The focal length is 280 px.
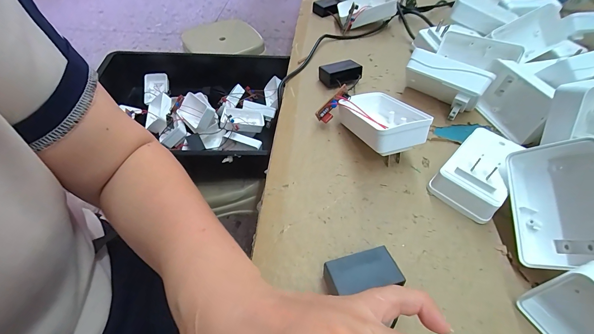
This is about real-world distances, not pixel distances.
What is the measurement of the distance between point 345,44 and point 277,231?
0.34m

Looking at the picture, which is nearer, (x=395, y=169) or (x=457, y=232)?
(x=457, y=232)

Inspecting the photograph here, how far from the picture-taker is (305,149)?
0.946 feet

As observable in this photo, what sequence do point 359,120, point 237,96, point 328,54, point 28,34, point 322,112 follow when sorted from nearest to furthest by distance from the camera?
point 28,34 → point 359,120 → point 322,112 → point 328,54 → point 237,96

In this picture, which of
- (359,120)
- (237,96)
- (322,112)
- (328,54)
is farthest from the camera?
(237,96)

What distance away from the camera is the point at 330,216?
0.781 ft

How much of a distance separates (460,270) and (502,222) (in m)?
0.06

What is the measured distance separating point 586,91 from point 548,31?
259mm

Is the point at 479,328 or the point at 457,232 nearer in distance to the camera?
the point at 479,328

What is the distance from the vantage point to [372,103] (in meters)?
0.31

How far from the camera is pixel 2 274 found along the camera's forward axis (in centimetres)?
16.5

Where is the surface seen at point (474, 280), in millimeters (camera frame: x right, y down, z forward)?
(132, 85, 205)

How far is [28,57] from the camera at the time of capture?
6.64 inches

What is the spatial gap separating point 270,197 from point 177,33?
2332 mm

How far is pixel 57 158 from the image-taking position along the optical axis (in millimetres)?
198

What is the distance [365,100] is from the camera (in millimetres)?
313

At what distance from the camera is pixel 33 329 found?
199mm

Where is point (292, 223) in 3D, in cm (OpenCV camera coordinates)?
(-0.4, 4.8, 23.3)

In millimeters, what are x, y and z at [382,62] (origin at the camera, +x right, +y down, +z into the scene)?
(122, -149, 395)

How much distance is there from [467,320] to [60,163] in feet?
1.01

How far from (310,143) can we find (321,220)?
92mm

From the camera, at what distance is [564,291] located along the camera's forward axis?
18.0 cm

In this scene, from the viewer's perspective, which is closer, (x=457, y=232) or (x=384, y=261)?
(x=384, y=261)
